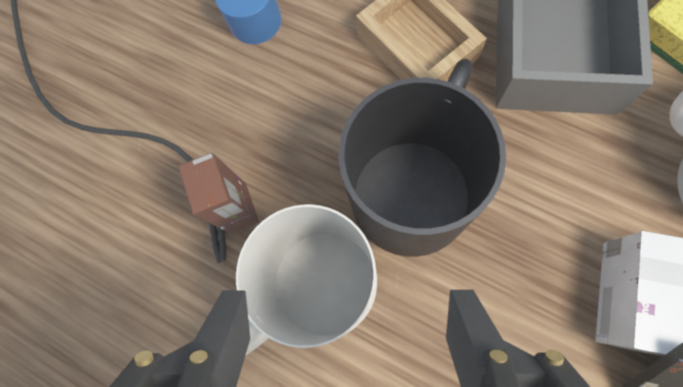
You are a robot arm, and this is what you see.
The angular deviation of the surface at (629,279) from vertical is 0°.
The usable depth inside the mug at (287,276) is 8.4 centimetres.
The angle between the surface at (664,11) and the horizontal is 0°.
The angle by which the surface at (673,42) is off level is 90°.
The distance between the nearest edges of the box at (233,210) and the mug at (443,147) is 7.0 centimetres.
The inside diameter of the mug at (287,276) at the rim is 7.1 centimetres.
